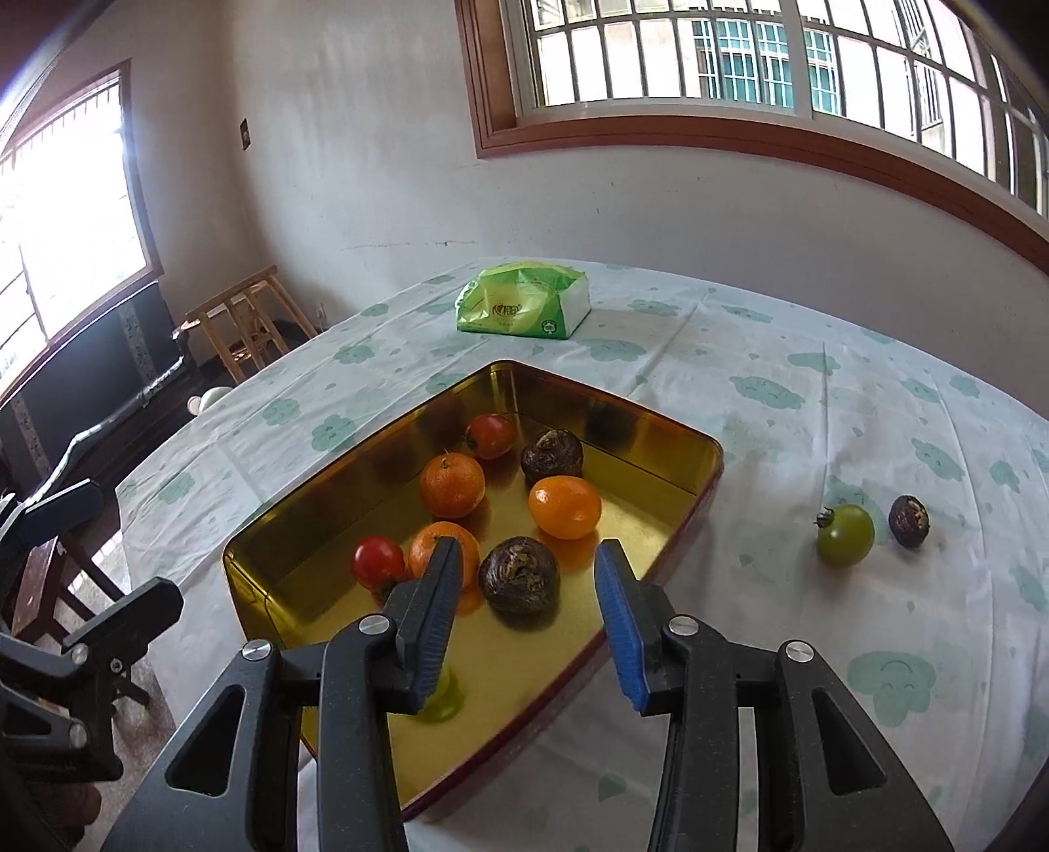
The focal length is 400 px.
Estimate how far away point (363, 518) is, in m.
0.251
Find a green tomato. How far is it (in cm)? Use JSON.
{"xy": [846, 527], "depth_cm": 16.6}
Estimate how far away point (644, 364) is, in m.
0.362
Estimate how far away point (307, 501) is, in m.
0.214
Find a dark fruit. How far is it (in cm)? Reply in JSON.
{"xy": [555, 453], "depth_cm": 24.7}
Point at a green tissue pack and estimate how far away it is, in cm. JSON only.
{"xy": [526, 297], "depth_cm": 40.3}
